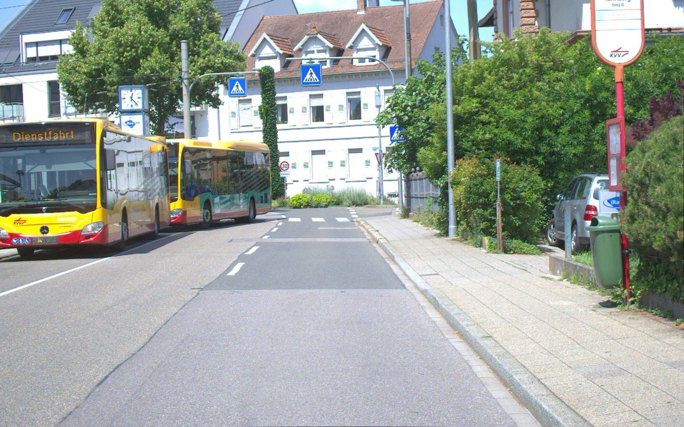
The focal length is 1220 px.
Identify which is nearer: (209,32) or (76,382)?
(76,382)

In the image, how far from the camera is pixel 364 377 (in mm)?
9576

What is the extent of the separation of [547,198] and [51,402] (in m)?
16.5

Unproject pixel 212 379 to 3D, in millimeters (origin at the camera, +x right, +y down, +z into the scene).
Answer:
(-998, 1322, 9548)

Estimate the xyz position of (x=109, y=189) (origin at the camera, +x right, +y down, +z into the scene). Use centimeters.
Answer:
(-489, -40, 2590)

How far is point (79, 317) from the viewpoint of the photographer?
14.0 meters

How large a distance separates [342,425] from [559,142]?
20523mm

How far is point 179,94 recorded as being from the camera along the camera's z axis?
58.7 metres

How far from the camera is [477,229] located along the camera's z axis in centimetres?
2754

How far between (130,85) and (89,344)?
46.3m

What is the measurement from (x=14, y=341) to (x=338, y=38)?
67.7 m

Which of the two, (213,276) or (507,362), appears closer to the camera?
(507,362)

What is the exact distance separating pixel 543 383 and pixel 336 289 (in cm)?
892

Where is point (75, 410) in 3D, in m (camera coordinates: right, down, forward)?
(-1.79, 1.35, 8.27)

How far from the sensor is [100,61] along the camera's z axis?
57.5 meters

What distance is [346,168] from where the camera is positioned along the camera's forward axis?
3082 inches

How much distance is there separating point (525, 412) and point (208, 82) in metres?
50.3

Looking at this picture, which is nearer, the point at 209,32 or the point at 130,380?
the point at 130,380

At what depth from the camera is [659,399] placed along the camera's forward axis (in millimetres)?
7545

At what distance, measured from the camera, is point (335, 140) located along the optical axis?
78.5 meters

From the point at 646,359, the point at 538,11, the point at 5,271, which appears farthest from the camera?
the point at 538,11

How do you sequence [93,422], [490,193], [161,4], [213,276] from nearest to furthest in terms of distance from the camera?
[93,422] → [213,276] → [490,193] → [161,4]

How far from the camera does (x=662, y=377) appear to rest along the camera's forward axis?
8314 mm
